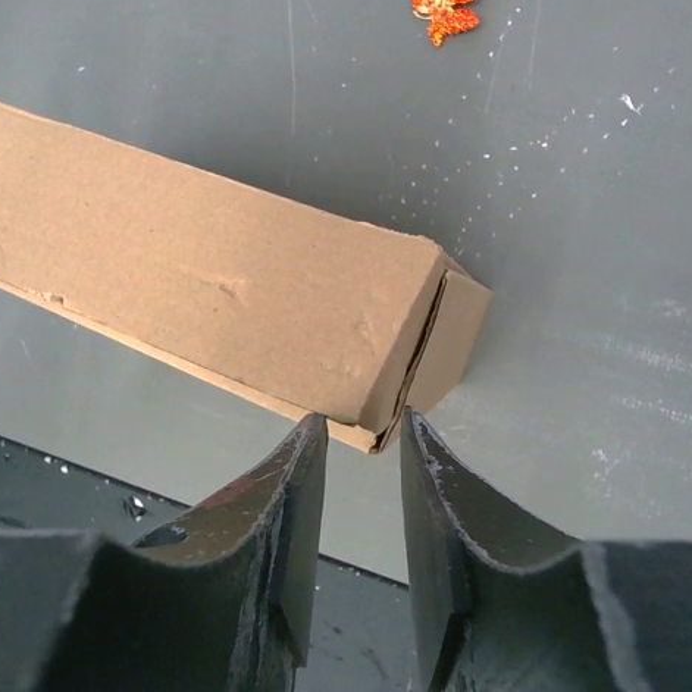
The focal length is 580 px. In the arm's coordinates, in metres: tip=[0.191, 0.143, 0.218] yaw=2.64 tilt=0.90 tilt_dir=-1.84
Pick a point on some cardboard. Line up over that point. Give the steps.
Cardboard: at (300, 309)
Going straight down, the gripper lands at: (373, 417)
Offset right in the image: about -0.025 m
Offset up in the image: about 0.029 m
Image right, in the arm's axes = (cos(yaw), sin(yaw)) = (cos(2.64), sin(2.64)) = (-0.877, 0.481)
Image up, in the arm's axes = (-sin(yaw), cos(yaw)) = (-0.481, -0.877)
Move = offset right * image right + offset up * image up = -0.025 * (-0.877, 0.481) + 0.029 * (-0.481, -0.877) = (0.008, -0.037) m
Target = tip + move = (0.191, 0.143) + (0.008, -0.037) = (0.199, 0.106) m
Distance to move = sqrt(0.008^2 + (-0.037)^2) = 0.038 m
Already lined up (within 0.02 m)? 0.038 >= 0.02, so no
